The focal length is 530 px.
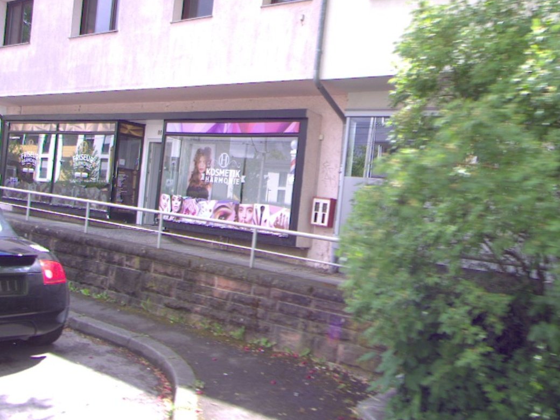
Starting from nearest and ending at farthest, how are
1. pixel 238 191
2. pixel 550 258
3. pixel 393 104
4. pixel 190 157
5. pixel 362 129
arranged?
pixel 550 258 < pixel 393 104 < pixel 362 129 < pixel 238 191 < pixel 190 157

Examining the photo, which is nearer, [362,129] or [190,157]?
[362,129]

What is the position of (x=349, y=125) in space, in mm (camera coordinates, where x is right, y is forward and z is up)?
(1182, 8906, 1363)

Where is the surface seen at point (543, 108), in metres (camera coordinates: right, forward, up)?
(1.29, 2.48, 0.48)

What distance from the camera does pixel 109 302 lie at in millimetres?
6820

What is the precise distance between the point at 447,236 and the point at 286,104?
315 inches

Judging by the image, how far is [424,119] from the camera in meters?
3.37

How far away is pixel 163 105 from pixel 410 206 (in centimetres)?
1130

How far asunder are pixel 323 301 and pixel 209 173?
663 cm

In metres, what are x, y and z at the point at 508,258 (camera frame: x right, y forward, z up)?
(1.04, 2.31, -0.21)

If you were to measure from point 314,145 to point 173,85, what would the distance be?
3.19 meters

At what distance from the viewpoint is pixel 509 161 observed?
2.26m

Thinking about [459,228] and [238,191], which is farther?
[238,191]

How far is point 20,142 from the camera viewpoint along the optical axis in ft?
53.4

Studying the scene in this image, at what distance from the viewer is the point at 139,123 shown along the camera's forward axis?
13.1 m

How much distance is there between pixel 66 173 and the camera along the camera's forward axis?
60.1ft

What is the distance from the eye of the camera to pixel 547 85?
87.0 inches

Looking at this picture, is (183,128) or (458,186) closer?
(458,186)

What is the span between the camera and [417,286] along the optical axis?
11.2ft

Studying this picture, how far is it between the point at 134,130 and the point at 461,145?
11968mm

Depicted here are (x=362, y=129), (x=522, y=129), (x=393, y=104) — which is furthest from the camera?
(x=362, y=129)

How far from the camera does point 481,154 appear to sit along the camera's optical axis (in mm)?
2208

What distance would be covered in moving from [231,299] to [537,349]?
3019 millimetres
